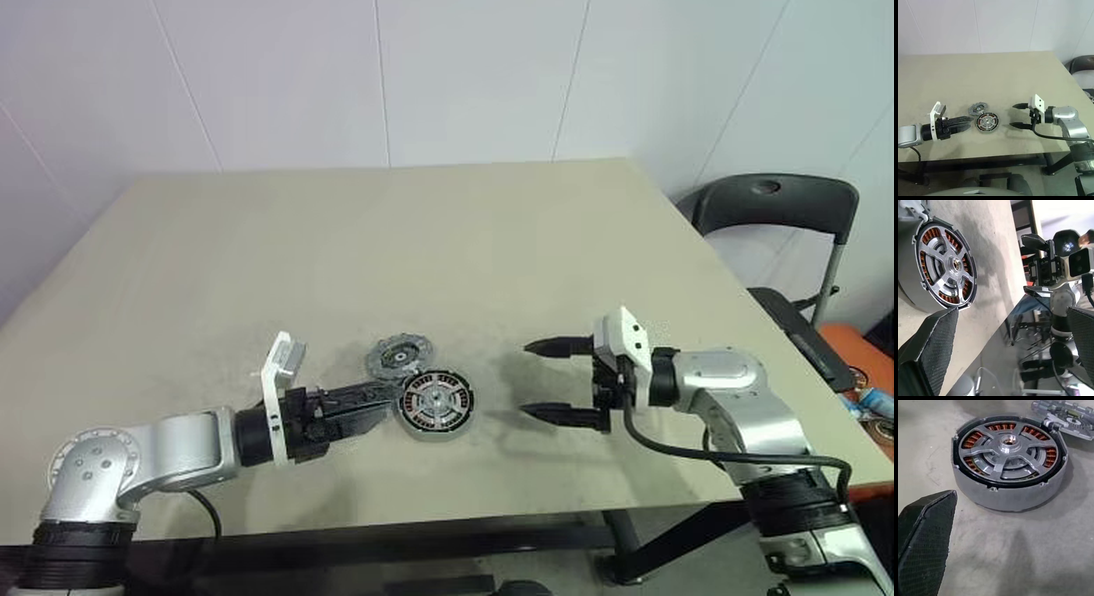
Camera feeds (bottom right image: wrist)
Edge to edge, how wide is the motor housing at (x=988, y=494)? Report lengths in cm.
8.9 centimetres

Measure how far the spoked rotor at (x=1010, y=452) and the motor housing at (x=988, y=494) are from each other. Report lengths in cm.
4.4 centimetres

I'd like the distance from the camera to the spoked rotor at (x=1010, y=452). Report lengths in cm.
20.7 centimetres

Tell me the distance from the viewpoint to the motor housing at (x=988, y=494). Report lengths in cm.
18.1 centimetres

